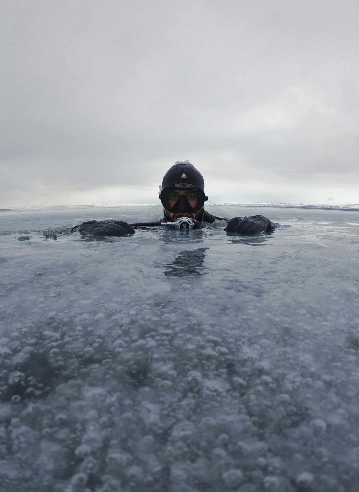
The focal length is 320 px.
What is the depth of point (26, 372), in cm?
36.3
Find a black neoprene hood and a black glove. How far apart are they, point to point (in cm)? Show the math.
Black neoprene hood: pixel (183, 175), depth ≈ 119.5 cm
Black glove: pixel (105, 227), depth ≈ 108.1 cm
Gap in the image plane ≈ 33.9 cm
Depth gap = 119.5 - 108.1 = 11.4 cm
Distance = √(gap in the image plane² + depth gap²) = √(33.9² + 11.4²) = 35.8 cm
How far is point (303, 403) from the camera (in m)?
0.337
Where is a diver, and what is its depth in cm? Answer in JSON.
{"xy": [181, 208], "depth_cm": 120.8}
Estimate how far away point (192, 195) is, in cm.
120.0
